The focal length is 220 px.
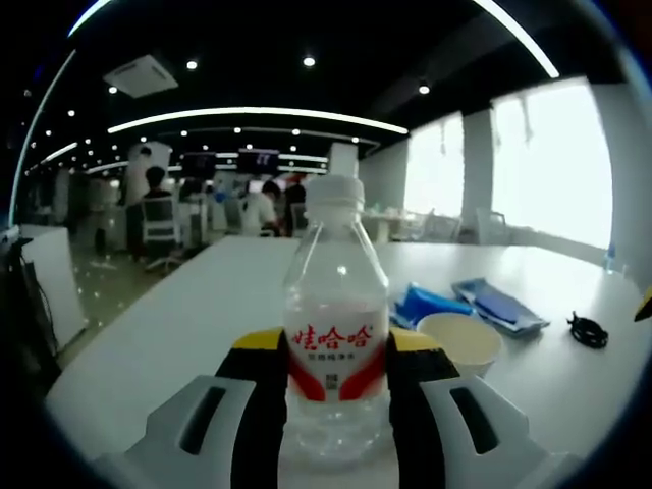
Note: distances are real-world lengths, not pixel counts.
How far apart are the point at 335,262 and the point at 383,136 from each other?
582.4 cm

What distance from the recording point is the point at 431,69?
204.1 centimetres

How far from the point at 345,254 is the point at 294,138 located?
607.0 cm

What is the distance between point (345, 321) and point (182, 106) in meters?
4.762

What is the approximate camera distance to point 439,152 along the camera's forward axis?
3338 mm

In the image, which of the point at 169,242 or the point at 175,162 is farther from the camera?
the point at 175,162

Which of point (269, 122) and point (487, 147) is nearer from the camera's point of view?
point (487, 147)

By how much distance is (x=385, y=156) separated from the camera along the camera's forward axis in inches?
209.56

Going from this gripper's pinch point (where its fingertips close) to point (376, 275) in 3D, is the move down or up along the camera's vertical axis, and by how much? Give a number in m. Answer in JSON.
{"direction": "up", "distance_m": 0.034}

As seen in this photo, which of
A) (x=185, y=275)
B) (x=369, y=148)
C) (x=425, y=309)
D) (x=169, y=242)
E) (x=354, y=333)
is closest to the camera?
(x=354, y=333)

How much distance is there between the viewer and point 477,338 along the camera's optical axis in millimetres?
132

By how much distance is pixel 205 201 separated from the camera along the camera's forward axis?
2.934m

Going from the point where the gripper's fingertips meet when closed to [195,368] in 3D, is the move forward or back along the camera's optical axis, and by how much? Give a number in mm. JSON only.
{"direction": "forward", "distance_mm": 29}

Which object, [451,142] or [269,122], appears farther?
[269,122]

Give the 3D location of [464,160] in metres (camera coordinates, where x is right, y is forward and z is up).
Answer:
(1.985, 2.753, 1.202)

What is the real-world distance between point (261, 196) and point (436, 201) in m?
2.885

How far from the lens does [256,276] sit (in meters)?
0.437

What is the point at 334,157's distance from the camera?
18.171ft

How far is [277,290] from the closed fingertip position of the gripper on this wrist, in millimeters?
276

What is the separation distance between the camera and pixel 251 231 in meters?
2.068

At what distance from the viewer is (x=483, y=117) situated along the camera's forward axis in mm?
2229

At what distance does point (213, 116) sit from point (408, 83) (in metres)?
3.972

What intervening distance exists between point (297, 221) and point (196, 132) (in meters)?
4.358

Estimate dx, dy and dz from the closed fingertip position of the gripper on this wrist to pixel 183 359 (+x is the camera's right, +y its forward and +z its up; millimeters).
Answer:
(-157, 35, -77)

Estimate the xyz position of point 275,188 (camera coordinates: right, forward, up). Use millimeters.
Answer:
(-676, 2351, 562)

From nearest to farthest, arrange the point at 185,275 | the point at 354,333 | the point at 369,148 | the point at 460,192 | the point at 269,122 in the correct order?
1. the point at 354,333
2. the point at 185,275
3. the point at 460,192
4. the point at 269,122
5. the point at 369,148

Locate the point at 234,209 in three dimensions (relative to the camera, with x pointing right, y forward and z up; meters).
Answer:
(-1.011, 2.005, 0.294)
